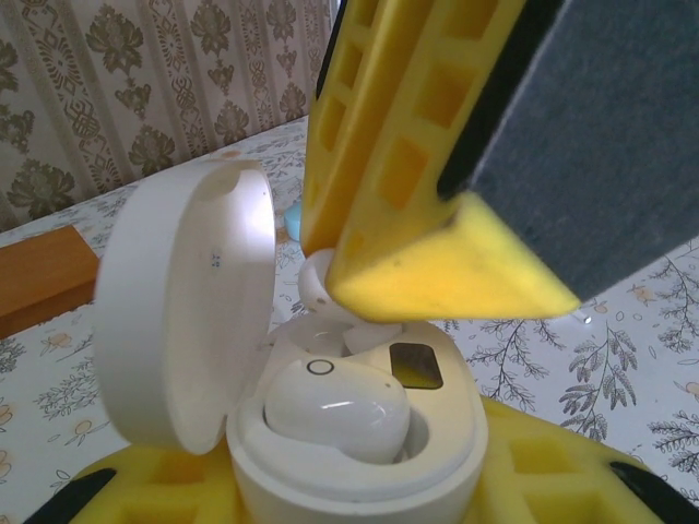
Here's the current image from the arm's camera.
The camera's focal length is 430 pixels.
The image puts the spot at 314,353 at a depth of 3.2 inches.
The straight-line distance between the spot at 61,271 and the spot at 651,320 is 17.6 inches.
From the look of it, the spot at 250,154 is 24.2 inches from the camera.
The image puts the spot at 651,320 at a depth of 11.3 inches.
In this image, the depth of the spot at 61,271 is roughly 13.6 inches.
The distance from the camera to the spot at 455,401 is 2.6 inches.
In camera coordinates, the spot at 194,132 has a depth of 24.4 inches.
